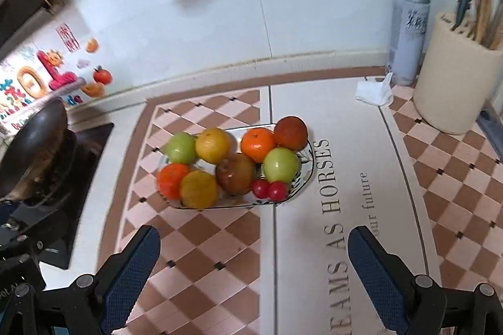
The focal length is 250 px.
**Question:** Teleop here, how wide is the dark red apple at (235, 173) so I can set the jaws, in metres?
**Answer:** 0.061 m

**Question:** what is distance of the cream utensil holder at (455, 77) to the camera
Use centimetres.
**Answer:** 30.4 cm

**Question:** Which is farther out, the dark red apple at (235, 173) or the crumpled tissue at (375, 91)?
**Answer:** The crumpled tissue

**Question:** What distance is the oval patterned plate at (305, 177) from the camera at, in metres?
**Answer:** 0.378 m

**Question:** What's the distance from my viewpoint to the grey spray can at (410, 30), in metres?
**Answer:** 0.369 m

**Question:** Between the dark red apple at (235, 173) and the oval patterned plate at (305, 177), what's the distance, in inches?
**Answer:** 4.2 in

